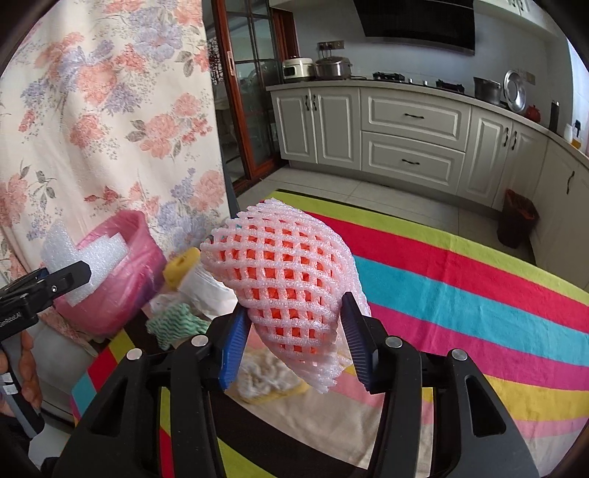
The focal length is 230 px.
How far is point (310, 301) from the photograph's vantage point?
0.349 ft

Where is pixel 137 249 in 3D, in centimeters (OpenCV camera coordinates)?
(-24.5, 0.9, 29.2)

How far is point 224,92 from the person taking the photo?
152.6 centimetres

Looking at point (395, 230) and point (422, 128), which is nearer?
point (395, 230)

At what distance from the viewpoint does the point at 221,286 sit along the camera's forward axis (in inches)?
9.35

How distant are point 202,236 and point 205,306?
1.503 ft

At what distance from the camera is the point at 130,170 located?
39.2 centimetres

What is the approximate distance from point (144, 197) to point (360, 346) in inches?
21.44

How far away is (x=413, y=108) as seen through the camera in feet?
3.59

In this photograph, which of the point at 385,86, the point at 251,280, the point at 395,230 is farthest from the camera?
the point at 385,86

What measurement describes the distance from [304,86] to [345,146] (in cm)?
56.0

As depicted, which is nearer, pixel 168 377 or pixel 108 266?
pixel 168 377

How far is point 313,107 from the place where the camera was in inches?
58.33

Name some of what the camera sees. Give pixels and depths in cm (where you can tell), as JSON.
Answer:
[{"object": "desk", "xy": [459, 294], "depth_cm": 23.3}, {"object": "white-and-orange foam fruit net", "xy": [287, 279]}]

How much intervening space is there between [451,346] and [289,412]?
18.4 centimetres

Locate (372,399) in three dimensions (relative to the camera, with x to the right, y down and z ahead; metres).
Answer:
(0.072, 0.148, 0.168)

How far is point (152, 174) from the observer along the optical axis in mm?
459

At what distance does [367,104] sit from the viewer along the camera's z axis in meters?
1.25
